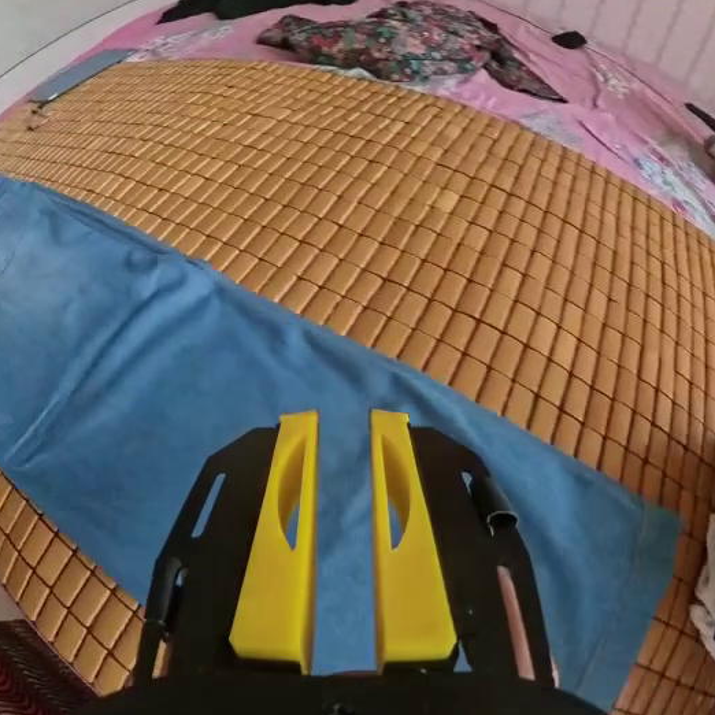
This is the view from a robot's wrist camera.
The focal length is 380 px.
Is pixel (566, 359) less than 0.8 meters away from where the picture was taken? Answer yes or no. Yes
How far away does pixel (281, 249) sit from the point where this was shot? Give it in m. 0.378 meters
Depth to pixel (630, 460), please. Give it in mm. 281 millimeters
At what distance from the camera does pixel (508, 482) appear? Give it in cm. 26.5 centimeters
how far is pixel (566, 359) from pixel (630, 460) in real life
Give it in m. 0.108 meters
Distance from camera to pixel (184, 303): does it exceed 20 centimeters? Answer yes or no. Yes
